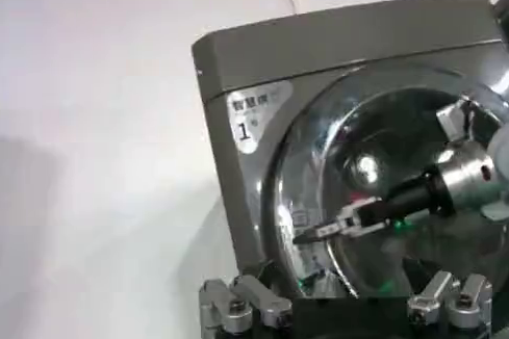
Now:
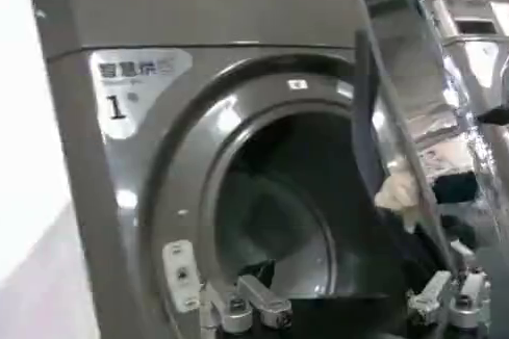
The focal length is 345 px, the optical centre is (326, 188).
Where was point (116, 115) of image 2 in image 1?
[244, 137]
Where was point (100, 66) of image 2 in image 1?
[233, 103]
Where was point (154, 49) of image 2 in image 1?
[268, 84]
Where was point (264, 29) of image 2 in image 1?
[349, 51]
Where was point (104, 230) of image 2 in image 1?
[241, 216]
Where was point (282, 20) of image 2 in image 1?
[364, 39]
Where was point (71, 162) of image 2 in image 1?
[220, 171]
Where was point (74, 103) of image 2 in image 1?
[220, 131]
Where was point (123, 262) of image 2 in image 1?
[252, 238]
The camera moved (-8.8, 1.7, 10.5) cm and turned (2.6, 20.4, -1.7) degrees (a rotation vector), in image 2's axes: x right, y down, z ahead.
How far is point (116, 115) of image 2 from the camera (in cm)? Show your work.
Match in image 1: (244, 137)
Lens distortion: small
With the camera's turn undone = (244, 137) rotated by (-2.6, -20.4, 1.7) degrees = (98, 141)
Parallax in y = 141 - 115 = 26 px
Pixels from centre = 141 - 188 = -47 px
Depth = (focal length * move down - pixels from centre * move ahead) / parallax = (345 * 1.7 - (-47) * 10.5) / 26 = (586.5 - (-493.5)) / 26 = 1080 / 26 = 41.5 cm
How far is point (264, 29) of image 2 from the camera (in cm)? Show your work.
Match in image 1: (349, 51)
Lens distortion: small
With the camera's turn undone = (349, 51) rotated by (-2.6, -20.4, 1.7) degrees = (228, 63)
Parallax in x = 228 - 264 = -36 px
Pixels from centre = 228 - 326 = -98 px
Depth = (focal length * move right - pixels from centre * move ahead) / parallax = (345 * (-8.8) - (-98) * 10.5) / (-36) = (-3036 - (-1029)) / (-36) = -2007 / (-36) = 55.8 cm
